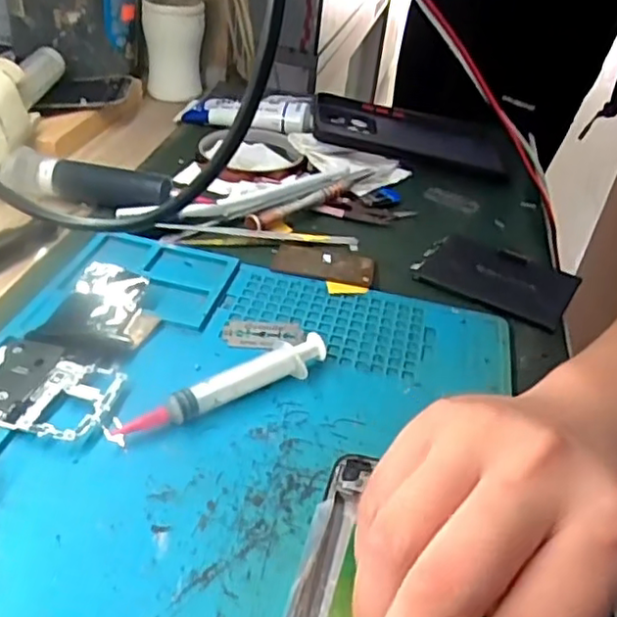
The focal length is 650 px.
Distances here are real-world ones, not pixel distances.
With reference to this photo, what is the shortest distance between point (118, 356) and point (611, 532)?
0.223 meters

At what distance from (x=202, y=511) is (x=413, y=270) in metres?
0.207

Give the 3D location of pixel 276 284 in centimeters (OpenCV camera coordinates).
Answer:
(-1.8, -1.4, 37.7)

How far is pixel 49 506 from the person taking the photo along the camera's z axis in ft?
0.810

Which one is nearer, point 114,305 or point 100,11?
point 114,305

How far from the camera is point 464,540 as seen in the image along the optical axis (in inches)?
6.77

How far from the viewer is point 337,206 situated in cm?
45.4

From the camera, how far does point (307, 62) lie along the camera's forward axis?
46.84 inches

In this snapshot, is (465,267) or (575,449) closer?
(575,449)

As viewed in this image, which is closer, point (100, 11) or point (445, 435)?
point (445, 435)

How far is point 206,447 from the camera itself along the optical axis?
27.7 cm

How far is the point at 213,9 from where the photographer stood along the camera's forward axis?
0.595 metres

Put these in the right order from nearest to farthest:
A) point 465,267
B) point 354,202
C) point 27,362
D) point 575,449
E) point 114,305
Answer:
1. point 575,449
2. point 27,362
3. point 114,305
4. point 465,267
5. point 354,202

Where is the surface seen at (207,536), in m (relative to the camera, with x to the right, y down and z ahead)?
(-0.038, 0.085, 0.243)

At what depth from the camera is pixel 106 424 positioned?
0.928 feet

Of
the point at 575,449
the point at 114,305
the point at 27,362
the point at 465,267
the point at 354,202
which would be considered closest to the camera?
the point at 575,449

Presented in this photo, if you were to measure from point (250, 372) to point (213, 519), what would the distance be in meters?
0.073

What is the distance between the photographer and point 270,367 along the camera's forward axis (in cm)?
30.5

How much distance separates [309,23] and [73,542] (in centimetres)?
111.9

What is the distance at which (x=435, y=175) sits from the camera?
0.503m

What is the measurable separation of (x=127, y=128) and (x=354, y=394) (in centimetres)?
32.2

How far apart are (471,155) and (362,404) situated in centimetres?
30.5

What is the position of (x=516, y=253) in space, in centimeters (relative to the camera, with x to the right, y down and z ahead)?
(13.5, -3.6, 42.3)
